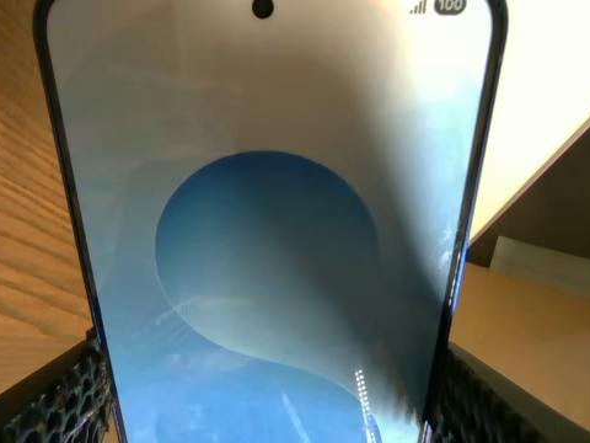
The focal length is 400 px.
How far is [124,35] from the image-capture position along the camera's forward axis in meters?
0.062

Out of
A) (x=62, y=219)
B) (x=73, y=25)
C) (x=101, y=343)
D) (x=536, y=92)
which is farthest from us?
(x=536, y=92)

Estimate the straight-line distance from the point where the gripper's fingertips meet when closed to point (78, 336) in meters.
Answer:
0.295

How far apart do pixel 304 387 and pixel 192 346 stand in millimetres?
26

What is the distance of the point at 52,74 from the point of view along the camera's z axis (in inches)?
2.52

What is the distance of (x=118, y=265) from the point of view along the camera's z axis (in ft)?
0.252

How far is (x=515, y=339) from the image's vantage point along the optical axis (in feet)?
2.879

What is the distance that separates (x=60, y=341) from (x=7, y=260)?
9.7cm

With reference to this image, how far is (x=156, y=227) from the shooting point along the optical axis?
0.243ft

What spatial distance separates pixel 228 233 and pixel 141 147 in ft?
0.072

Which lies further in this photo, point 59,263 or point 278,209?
point 59,263

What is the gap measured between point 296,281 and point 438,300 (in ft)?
0.093

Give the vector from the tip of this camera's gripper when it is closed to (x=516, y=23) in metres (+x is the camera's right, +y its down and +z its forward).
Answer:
(0.184, -0.192, 0.233)

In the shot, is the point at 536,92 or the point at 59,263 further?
the point at 536,92

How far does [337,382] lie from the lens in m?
0.088

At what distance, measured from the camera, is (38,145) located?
238 millimetres

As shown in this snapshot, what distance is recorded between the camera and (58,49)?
0.206 feet

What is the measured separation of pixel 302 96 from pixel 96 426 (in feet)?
0.269

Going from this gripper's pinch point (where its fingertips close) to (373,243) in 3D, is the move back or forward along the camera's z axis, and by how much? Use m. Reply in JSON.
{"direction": "back", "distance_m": 0.019}

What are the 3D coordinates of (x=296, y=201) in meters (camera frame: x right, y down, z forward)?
(0.000, -0.004, 0.073)

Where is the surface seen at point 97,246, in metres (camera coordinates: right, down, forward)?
(-0.038, 0.005, 0.075)

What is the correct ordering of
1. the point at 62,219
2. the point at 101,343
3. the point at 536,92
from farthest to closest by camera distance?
1. the point at 536,92
2. the point at 62,219
3. the point at 101,343

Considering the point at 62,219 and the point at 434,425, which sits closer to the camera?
the point at 434,425

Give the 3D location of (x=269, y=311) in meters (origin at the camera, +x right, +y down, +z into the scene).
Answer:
(-0.005, 0.018, 0.081)

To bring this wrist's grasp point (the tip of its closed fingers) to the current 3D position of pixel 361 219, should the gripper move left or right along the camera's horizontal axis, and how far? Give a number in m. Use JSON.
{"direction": "right", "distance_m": 0.019}

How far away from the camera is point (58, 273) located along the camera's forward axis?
0.285 metres

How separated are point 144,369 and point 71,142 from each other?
1.97 inches
